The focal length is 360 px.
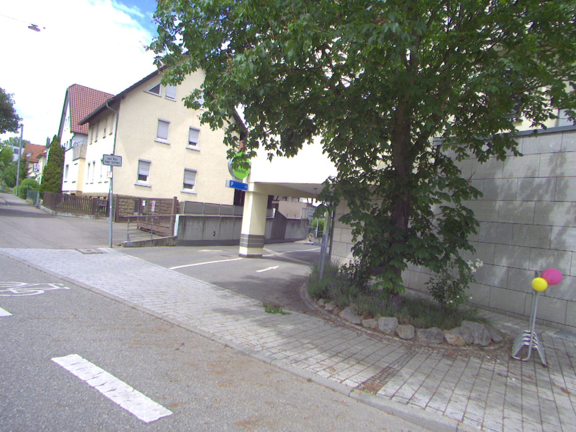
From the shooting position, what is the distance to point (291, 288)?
8.82 meters

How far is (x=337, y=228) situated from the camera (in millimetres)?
13340

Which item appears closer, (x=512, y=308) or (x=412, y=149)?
(x=412, y=149)

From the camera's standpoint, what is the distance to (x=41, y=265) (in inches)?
301

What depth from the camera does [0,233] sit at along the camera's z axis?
11.8 metres

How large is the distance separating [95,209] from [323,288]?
20083mm

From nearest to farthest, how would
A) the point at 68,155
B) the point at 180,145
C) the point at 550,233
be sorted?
the point at 550,233, the point at 180,145, the point at 68,155

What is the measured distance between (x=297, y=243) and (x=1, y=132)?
67.3 ft

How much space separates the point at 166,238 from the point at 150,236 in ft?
8.01

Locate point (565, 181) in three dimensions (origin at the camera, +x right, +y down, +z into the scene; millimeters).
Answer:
(6011, -718, 7786)

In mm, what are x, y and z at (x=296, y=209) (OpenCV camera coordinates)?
(752, -620, 34461)

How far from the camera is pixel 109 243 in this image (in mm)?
12572

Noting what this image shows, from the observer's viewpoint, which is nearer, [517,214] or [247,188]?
[517,214]

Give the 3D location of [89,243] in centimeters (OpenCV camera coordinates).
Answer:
(-675, 90, 1197)

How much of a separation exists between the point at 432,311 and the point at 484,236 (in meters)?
3.14

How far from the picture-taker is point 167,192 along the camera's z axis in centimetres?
2529

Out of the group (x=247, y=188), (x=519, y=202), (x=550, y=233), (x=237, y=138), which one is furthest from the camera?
(x=247, y=188)

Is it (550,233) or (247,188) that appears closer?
(550,233)

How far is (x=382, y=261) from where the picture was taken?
20.2 feet

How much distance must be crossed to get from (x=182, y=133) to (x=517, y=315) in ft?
76.2

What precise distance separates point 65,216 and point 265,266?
17006 millimetres

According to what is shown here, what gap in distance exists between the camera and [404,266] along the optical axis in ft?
19.9

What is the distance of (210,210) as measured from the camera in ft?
56.6
